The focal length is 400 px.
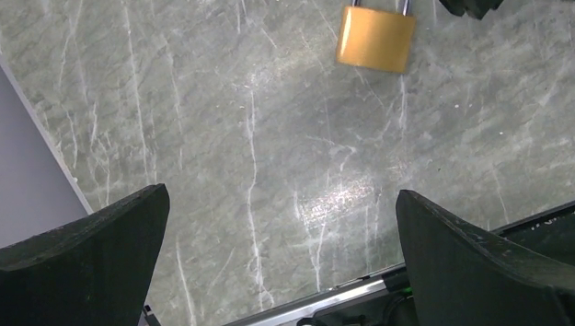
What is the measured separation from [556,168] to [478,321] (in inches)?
12.33

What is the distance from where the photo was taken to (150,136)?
0.37m

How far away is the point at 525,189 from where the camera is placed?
33.8 cm

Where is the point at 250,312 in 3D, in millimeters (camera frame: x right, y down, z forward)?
(-37, 151, 408)

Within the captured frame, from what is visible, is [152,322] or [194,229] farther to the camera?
[152,322]

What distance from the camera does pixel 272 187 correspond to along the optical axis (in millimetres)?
368

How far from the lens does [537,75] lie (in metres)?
0.31

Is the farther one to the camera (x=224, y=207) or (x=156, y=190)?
(x=224, y=207)

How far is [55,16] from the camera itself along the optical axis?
35.3 cm

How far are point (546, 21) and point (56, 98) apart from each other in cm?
42.9

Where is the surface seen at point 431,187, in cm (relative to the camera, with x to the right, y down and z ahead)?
(12.8, 2.1, 34.9)

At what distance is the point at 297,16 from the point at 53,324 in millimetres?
293

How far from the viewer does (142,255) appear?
5.06 inches

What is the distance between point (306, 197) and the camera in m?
0.37

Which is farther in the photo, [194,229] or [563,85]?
[194,229]

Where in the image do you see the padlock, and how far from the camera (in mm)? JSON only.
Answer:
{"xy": [375, 39], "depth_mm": 305}

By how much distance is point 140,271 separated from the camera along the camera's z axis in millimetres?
127
